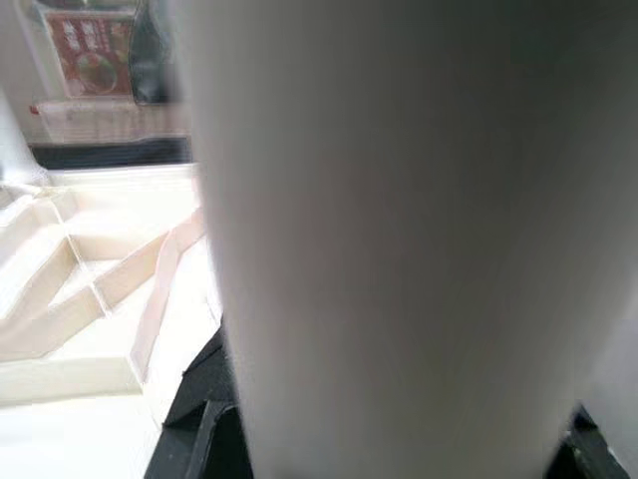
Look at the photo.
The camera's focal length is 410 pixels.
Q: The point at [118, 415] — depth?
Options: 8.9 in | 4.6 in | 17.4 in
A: 8.9 in
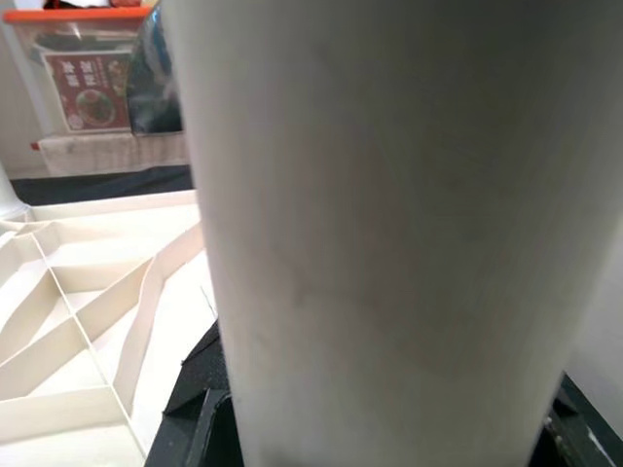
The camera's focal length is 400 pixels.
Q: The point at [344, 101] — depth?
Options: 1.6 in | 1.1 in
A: 1.6 in
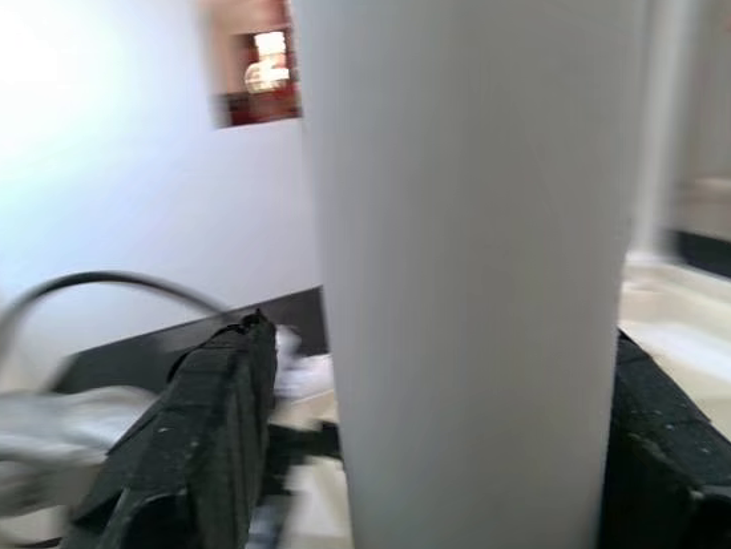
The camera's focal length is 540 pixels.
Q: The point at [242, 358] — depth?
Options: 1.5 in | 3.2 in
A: 3.2 in
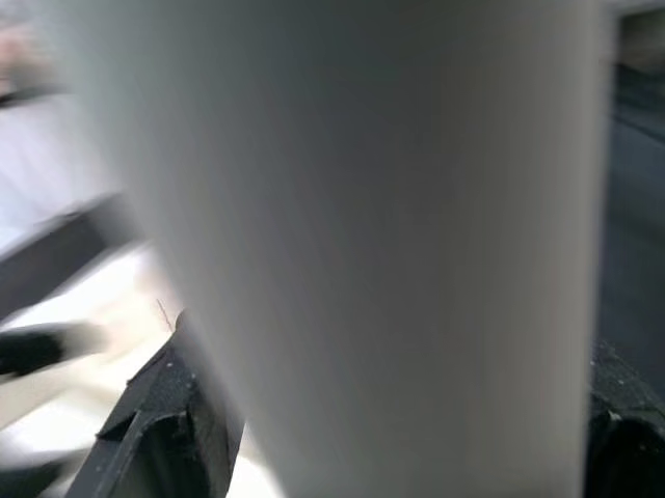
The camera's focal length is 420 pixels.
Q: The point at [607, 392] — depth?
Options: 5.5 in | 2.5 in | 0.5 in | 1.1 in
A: 2.5 in
